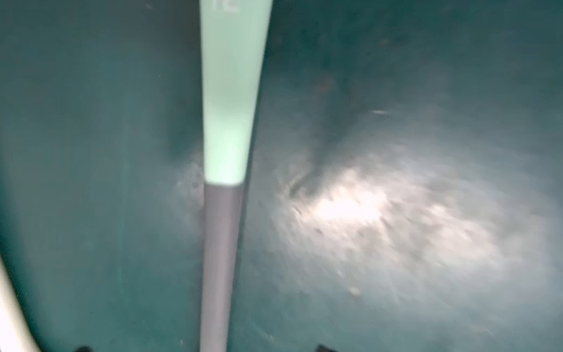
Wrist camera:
In camera coordinates, the spot at (154, 171) has a depth of 4.5 inches.
The distance from the camera to the spot at (470, 171) is 4.3 inches.
Seen from the camera, the spot at (38, 348) lies at a depth of 6.8 inches.
In terms of distance to the camera, between the spot at (228, 22) and the spot at (440, 311) the larger belongs to the spot at (440, 311).
Depth comparison of the spot at (126, 235) and the spot at (349, 3): the farther is the spot at (126, 235).
